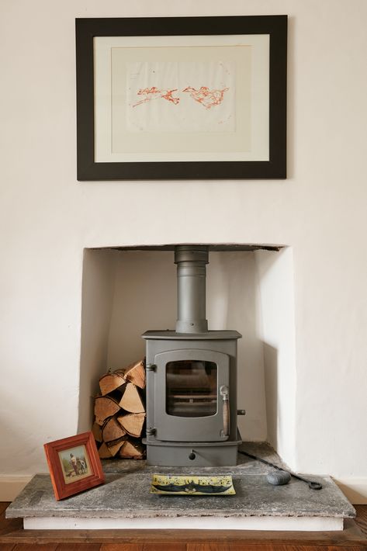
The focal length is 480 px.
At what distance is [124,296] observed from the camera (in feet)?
8.96

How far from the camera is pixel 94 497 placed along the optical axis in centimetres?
196

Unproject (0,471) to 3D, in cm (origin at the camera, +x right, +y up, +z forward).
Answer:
(-85, -91, 224)

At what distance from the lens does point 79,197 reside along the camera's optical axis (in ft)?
7.30

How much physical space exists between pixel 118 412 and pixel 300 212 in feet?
4.32

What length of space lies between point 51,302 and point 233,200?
963mm

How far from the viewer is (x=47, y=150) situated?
7.30 ft

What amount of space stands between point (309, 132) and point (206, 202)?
1.84ft

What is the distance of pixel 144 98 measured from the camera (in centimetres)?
220

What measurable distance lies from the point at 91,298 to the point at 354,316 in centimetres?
125

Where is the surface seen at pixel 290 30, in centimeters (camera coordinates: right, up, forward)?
(49, 111, 218)

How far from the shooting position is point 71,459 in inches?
80.8

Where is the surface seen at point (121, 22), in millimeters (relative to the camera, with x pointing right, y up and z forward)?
(-281, 1149, 2178)

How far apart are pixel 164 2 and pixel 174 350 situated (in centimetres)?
159

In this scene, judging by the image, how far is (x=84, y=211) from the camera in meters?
2.22

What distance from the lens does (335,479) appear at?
218cm

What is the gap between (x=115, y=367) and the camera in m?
2.73

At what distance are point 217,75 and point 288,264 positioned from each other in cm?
92
